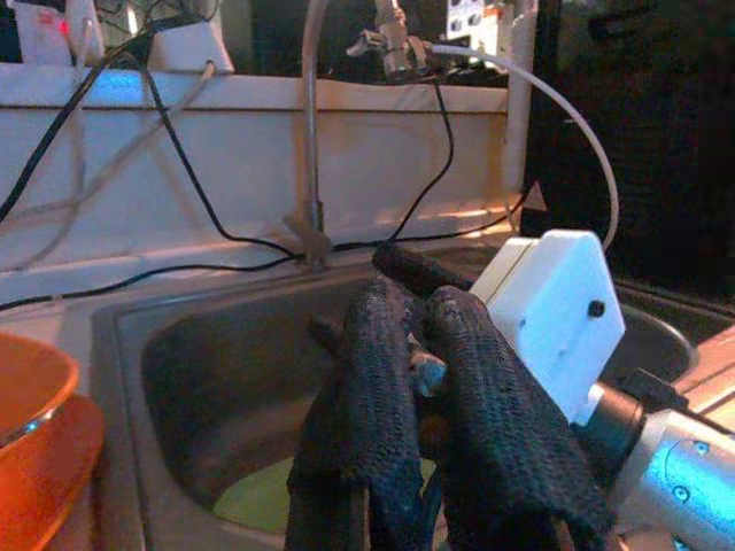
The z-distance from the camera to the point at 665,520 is 15.8 centimeters.
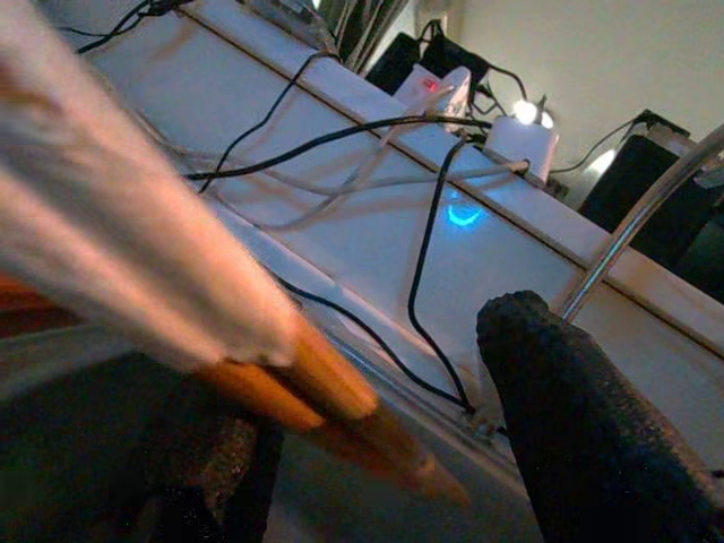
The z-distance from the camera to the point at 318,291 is 49.5 centimeters.
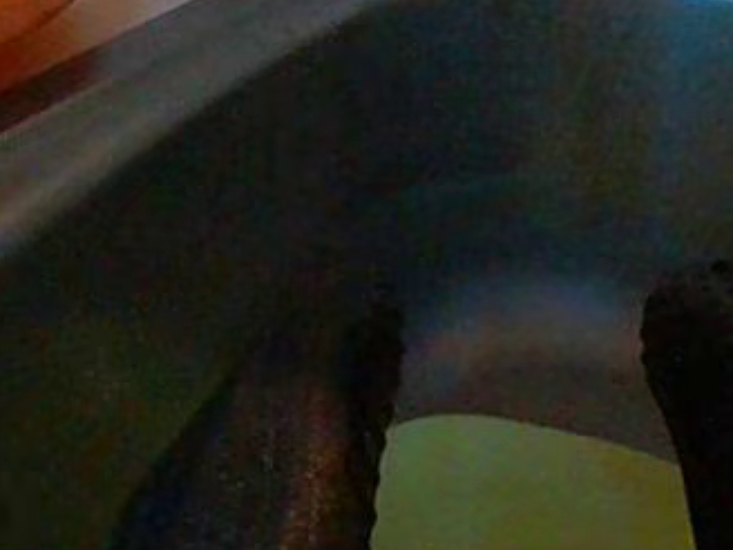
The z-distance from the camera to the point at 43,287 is 18.1 centimeters.
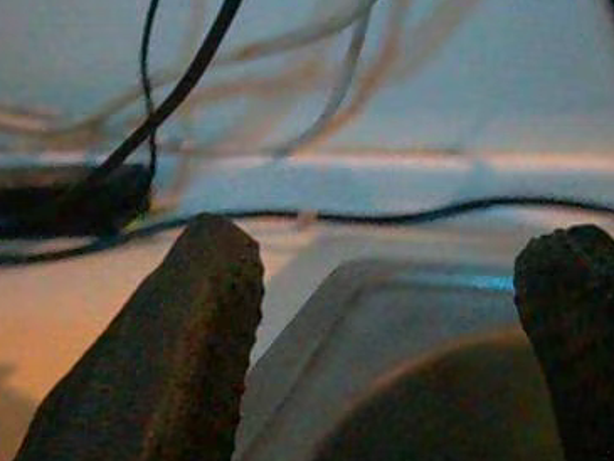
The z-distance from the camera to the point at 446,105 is 34.6 centimeters.
